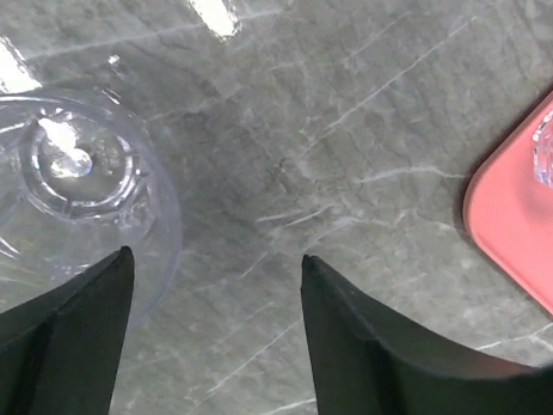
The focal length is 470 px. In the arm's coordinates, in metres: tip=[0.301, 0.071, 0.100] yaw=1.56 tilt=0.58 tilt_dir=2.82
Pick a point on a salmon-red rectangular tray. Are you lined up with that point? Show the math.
Salmon-red rectangular tray: at (540, 235)
Where the gripper would land: (189, 185)
Error right in the picture: about 0.205 m
Error up in the picture: about -0.037 m
Picture right, in the arm's axes = (cos(yaw), sin(yaw)) = (cos(1.56), sin(1.56)) = (0.011, 1.000)
Picture up, in the arm's axes = (-sin(yaw), cos(yaw)) = (-1.000, 0.011)
Move = error right * picture right + error up * picture up = 0.205 * (0.011, 1.000) + (-0.037) * (-1.000, 0.011) = (0.039, 0.205) m
Goal = tip + move = (0.301, 0.071) + (0.039, 0.205) = (0.340, 0.276) m
Length of the move = sqrt(0.039^2 + 0.205^2) = 0.209 m
Lined up (within 0.02 m)? 0.209 >= 0.02, so no
